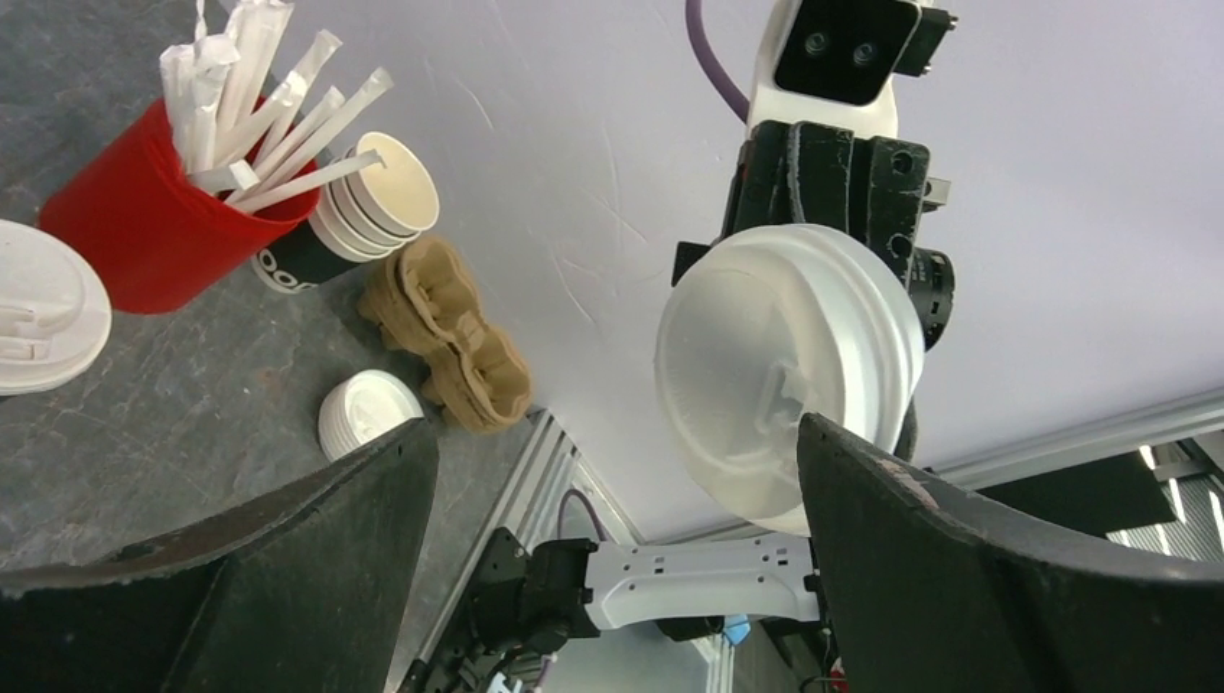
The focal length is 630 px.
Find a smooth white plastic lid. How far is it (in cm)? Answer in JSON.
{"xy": [52, 292], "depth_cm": 31.2}
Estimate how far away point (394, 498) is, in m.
0.12
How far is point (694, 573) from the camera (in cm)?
52.6
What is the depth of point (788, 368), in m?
0.15
